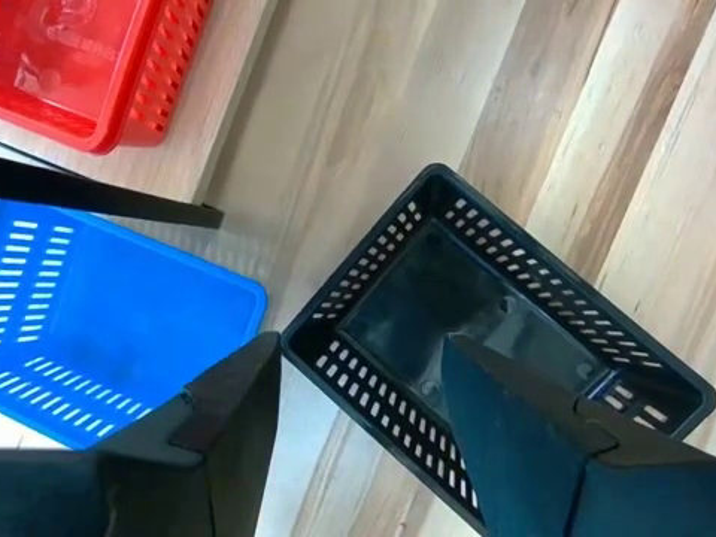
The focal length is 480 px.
Point to a black basket.
Answer: (421, 299)
Estimate the camera's range to the spot at (170, 422).
Answer: 6.3 centimetres.
